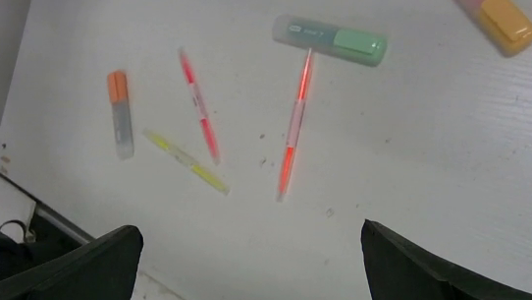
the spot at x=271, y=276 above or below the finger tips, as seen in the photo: Below
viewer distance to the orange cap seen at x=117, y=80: 0.51m
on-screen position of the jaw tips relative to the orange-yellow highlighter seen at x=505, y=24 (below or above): Below
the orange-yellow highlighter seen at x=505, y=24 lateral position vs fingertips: Right: 0.19m
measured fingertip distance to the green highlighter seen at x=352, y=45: 0.26m
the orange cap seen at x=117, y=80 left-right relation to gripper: Left
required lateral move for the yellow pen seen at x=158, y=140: Left
